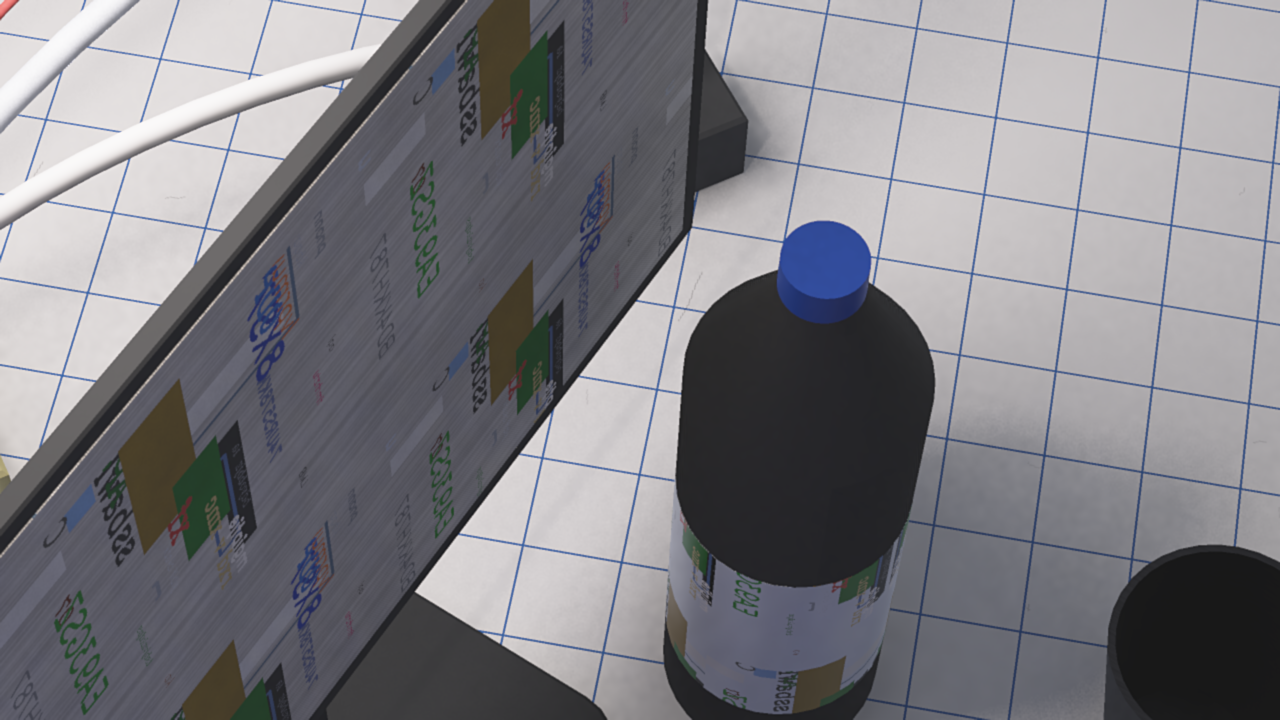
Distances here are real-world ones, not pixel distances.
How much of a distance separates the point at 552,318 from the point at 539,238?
0.068 meters

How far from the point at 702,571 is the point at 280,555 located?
0.629ft

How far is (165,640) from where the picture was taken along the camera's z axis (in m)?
1.005

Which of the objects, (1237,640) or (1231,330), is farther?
(1231,330)

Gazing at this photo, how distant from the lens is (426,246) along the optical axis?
1.032m

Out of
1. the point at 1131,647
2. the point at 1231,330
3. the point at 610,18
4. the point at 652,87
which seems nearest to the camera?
the point at 610,18

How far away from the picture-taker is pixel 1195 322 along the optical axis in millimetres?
1403

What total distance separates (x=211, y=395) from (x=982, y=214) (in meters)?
0.570

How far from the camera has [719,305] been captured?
1120 mm

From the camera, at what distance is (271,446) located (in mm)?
1000

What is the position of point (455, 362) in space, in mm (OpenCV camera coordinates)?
(-64, 1, 1118)

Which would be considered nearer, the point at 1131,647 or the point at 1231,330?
the point at 1131,647

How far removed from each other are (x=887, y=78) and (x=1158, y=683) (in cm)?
31.8

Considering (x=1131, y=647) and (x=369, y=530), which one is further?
(x=1131, y=647)

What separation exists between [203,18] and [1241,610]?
546 millimetres

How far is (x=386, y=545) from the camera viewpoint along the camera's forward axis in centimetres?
115.5

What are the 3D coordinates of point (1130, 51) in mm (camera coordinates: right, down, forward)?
(224, -141, 1473)

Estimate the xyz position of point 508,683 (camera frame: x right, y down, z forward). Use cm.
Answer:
(-5.3, 13.1, 130.1)

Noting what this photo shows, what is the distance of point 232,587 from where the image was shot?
3.393 feet

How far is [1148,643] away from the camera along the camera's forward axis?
4.185ft

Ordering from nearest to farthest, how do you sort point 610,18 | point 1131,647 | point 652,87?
point 610,18 → point 652,87 → point 1131,647

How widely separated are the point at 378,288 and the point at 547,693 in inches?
12.98

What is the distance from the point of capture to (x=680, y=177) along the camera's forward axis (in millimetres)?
1246
